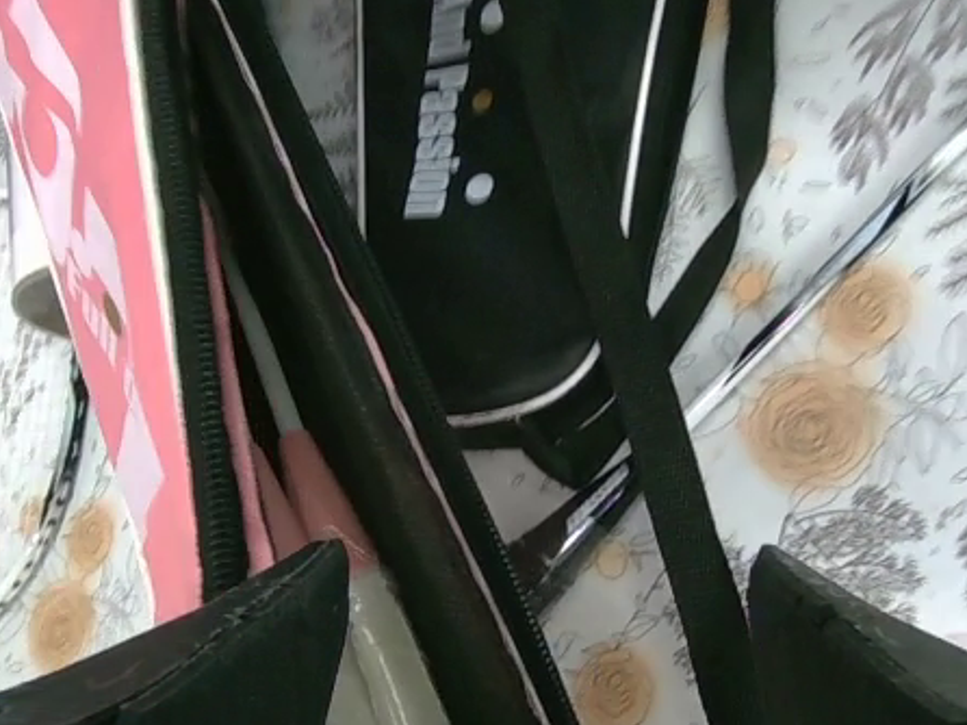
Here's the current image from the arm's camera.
[request] How far is the black strap at pixel (634, 359) in front of your fingers, counting only the direction they point (centimetres)? Answer in JSON.
[reply] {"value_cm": 12.3}
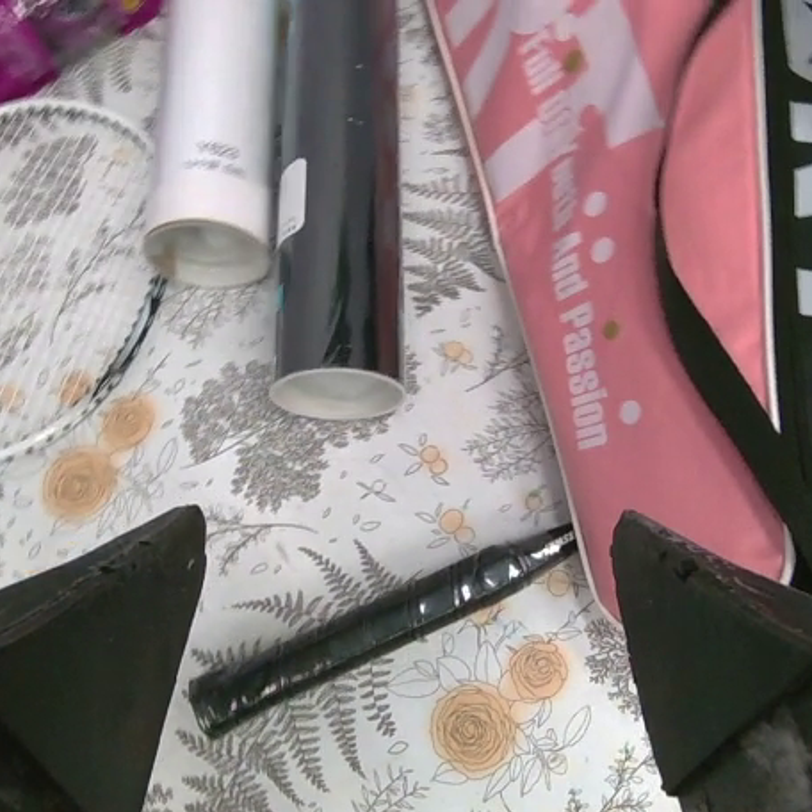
[request] How far is the pink cover at pixel (561, 81) in front of your fingers, counting only the direction they point (centimetres)? Answer in JSON.
[reply] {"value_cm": 30.2}
